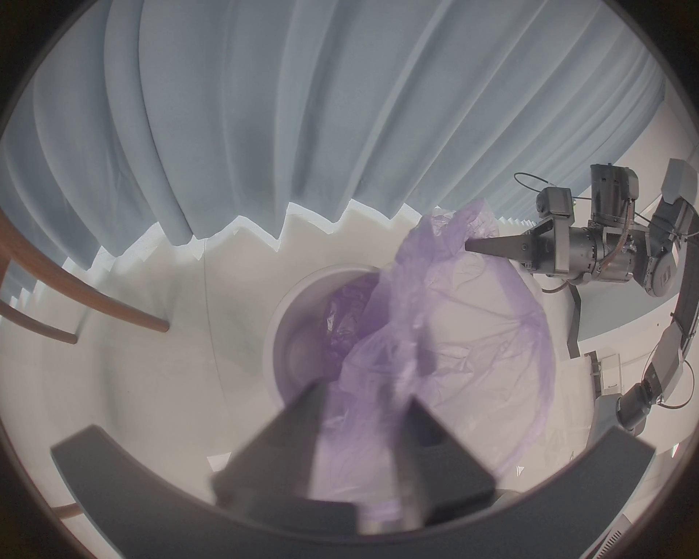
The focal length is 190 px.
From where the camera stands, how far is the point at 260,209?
403 millimetres

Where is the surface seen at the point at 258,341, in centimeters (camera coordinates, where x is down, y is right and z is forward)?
(13.5, -19.8, 37.7)

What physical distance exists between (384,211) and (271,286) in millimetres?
430

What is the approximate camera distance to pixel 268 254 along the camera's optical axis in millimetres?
467

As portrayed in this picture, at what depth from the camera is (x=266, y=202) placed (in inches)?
14.63

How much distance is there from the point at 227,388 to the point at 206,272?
0.895 feet

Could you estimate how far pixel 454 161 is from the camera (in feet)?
1.548

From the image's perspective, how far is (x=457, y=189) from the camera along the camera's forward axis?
639mm

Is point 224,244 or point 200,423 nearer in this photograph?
point 200,423

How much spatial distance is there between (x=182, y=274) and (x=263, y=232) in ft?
0.789

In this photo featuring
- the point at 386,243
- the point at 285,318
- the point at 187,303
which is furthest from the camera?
the point at 386,243

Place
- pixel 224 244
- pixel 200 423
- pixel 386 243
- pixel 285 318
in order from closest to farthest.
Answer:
1. pixel 285 318
2. pixel 200 423
3. pixel 224 244
4. pixel 386 243

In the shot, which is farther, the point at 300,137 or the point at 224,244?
the point at 224,244

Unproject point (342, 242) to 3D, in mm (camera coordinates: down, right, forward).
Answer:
(-110, -21, 552)

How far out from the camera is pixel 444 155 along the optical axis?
469 millimetres

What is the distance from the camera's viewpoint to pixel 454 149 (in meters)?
0.441

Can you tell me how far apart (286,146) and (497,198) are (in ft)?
3.430

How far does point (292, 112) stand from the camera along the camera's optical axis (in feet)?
0.758

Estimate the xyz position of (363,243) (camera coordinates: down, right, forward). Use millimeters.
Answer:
(-111, 44, 575)

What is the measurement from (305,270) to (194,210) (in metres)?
0.298

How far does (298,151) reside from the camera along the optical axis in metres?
0.387

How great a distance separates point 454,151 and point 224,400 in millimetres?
858

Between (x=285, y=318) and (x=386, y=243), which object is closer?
(x=285, y=318)
